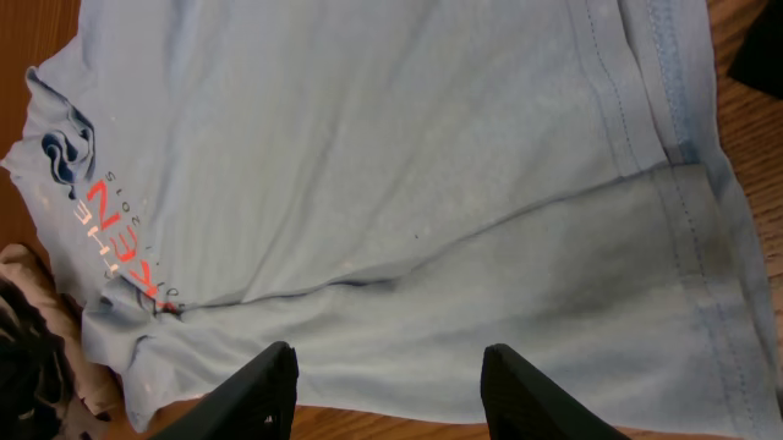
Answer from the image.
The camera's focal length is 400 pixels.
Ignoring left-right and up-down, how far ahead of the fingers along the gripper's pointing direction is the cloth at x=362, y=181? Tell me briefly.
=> The cloth at x=362, y=181 is 5.6 inches ahead.
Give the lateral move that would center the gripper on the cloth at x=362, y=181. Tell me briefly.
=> Roughly 0.6 inches to the left for the cloth at x=362, y=181.
